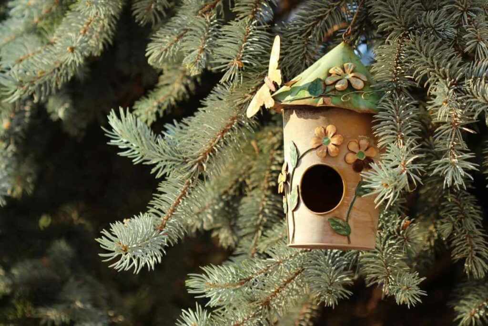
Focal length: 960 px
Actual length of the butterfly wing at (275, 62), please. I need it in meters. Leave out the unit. 0.043
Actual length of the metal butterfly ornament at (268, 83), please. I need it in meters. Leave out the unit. 0.081
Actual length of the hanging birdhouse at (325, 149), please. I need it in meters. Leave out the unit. 0.179
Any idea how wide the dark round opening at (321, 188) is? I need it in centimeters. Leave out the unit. 4.5
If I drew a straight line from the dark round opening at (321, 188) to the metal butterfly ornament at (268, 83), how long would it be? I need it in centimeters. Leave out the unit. 14.4
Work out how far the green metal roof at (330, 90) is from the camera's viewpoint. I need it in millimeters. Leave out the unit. 891
